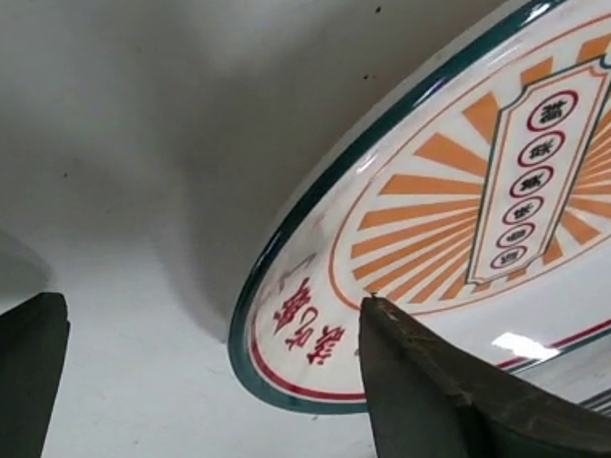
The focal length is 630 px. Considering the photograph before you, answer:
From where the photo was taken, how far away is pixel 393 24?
121 mm

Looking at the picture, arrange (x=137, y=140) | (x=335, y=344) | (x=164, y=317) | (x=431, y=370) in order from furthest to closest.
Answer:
1. (x=335, y=344)
2. (x=164, y=317)
3. (x=137, y=140)
4. (x=431, y=370)

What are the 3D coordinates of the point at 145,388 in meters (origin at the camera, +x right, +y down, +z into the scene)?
(-0.055, 0.055, 0.213)

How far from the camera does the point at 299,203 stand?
12.1cm

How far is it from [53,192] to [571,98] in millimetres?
118

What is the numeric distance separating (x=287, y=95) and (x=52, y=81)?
4.5cm

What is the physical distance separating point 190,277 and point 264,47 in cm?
7.3

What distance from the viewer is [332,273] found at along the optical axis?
6.88 inches

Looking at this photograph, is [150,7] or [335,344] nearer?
[150,7]

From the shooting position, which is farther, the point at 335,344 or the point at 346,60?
the point at 335,344

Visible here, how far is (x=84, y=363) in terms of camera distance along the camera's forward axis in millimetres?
184

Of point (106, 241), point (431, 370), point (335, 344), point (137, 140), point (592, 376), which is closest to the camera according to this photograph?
point (431, 370)

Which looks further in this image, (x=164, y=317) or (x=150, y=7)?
(x=164, y=317)

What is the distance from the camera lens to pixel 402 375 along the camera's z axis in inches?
4.37

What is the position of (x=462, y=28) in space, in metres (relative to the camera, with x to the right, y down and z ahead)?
(0.031, -0.040, 0.129)

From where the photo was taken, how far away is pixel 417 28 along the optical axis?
0.408 feet

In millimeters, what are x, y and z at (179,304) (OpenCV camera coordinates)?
(-36, 21, 176)

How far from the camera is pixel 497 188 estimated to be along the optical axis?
0.176 metres

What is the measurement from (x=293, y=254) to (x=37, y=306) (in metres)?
0.057

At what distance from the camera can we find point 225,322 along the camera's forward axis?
194 millimetres

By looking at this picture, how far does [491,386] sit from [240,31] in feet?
0.230

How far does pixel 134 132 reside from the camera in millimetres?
119
